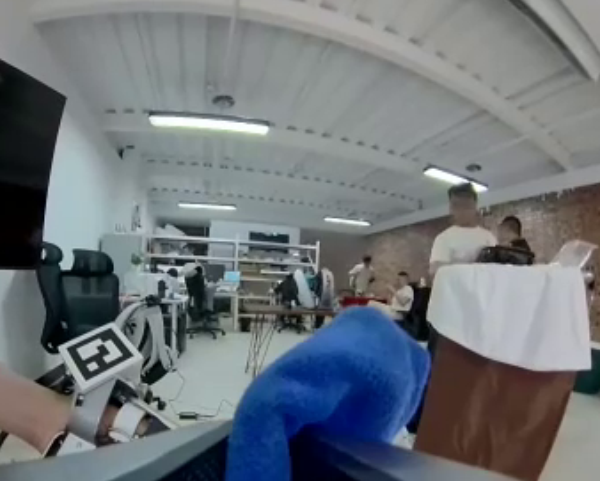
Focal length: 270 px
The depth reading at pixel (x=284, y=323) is 15.8 ft.
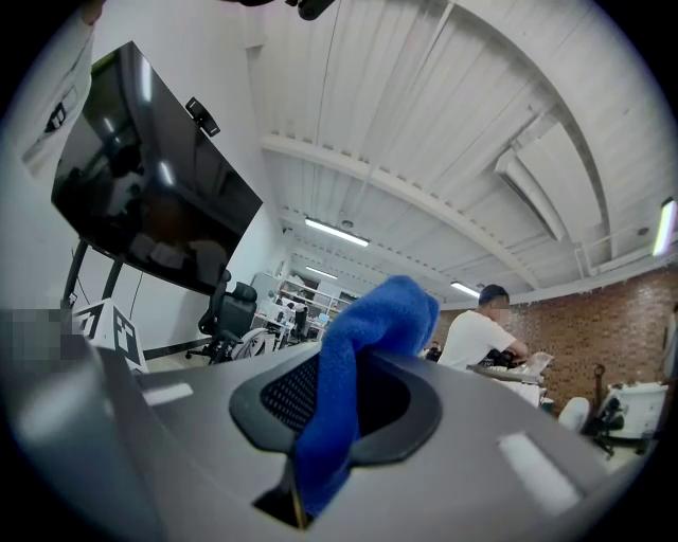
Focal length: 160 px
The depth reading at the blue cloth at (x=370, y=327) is 0.3 ft.
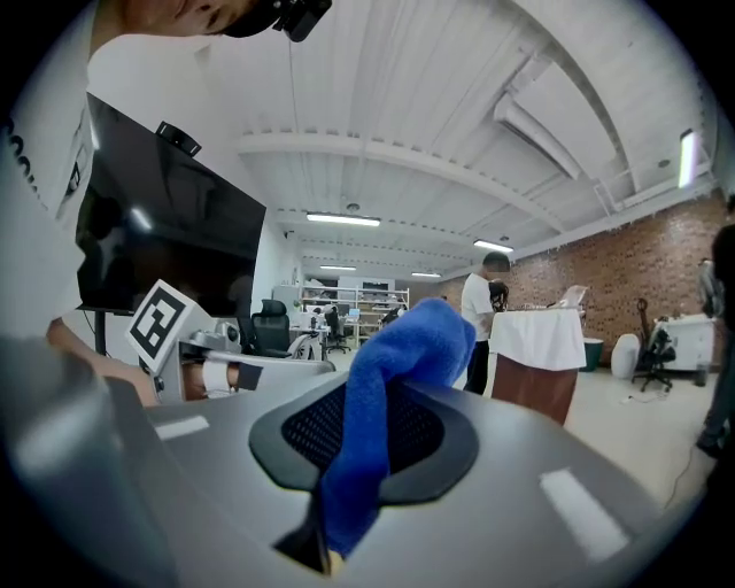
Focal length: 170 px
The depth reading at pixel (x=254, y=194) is 6.9 ft.
